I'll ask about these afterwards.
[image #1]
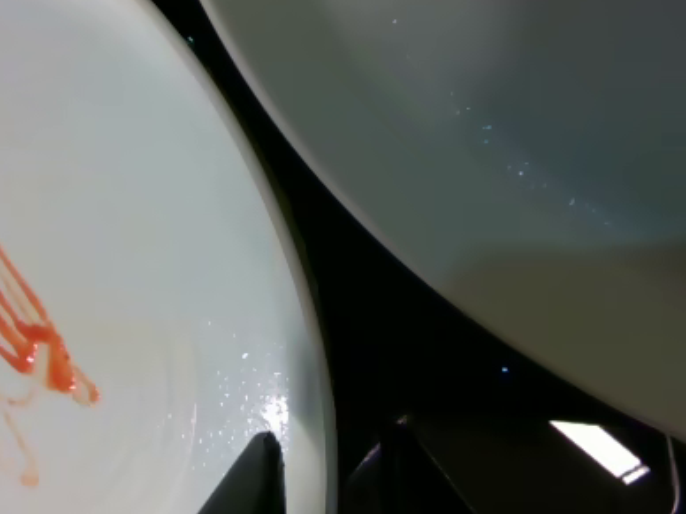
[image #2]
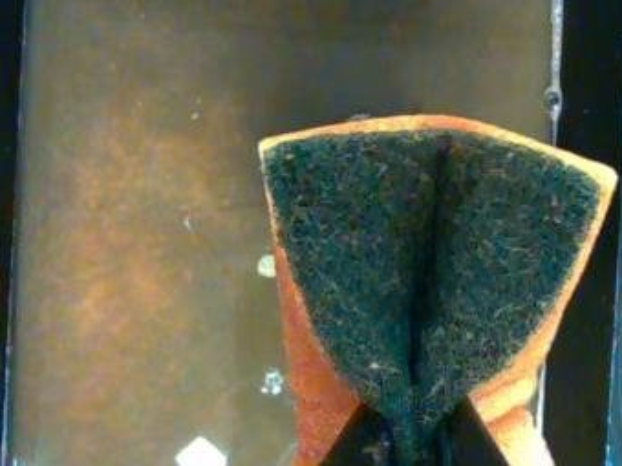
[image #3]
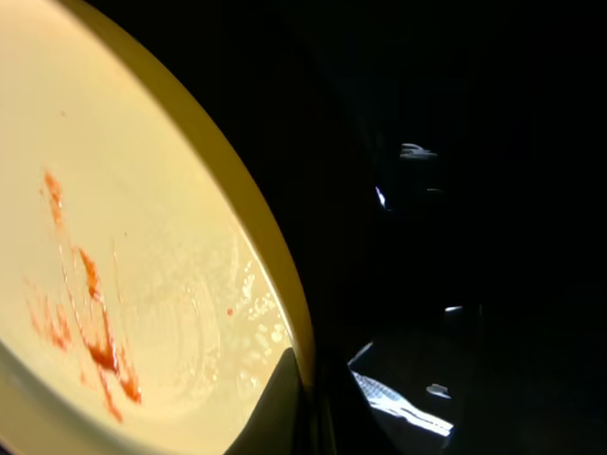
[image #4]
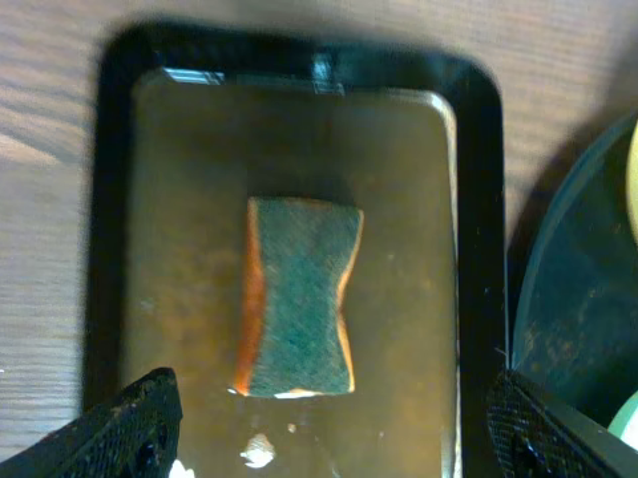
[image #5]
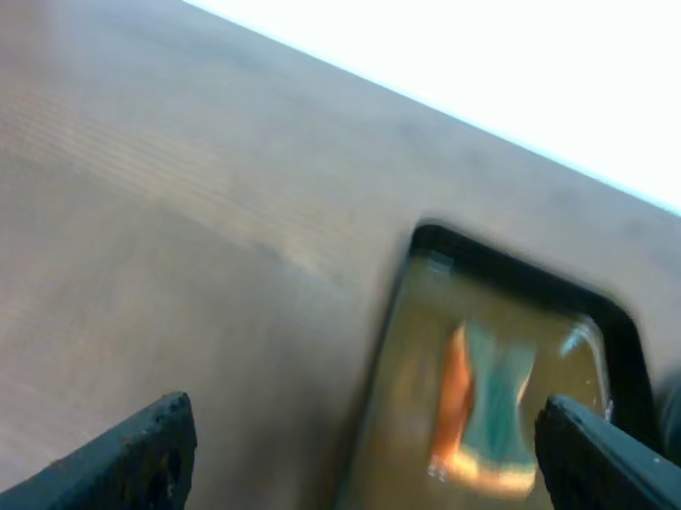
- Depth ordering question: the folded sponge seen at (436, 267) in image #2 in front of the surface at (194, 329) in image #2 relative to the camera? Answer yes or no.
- yes
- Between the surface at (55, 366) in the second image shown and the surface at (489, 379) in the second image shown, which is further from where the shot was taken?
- the surface at (55, 366) in the second image shown
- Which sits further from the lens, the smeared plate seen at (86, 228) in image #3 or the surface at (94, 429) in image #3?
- the surface at (94, 429) in image #3
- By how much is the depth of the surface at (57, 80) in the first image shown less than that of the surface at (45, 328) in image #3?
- 6.1cm
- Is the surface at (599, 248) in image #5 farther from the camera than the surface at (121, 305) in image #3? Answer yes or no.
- yes
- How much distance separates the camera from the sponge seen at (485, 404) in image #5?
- 26.1cm
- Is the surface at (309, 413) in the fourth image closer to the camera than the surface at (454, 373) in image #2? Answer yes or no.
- no
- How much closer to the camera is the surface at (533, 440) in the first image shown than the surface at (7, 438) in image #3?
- 7.7cm
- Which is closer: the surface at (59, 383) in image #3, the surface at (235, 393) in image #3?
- the surface at (235, 393) in image #3
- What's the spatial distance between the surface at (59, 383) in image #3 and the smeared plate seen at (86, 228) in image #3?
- 9.0cm
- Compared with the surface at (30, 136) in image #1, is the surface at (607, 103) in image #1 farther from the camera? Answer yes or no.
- no
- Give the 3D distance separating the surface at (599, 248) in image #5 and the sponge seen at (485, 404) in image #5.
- 28.2cm
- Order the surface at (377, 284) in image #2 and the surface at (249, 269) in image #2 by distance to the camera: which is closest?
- the surface at (377, 284) in image #2
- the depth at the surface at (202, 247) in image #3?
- 10.9cm
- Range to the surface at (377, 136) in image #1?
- 7.6cm
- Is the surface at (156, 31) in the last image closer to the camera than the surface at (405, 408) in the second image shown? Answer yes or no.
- no
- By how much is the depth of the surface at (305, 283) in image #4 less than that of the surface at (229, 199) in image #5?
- 16.4cm
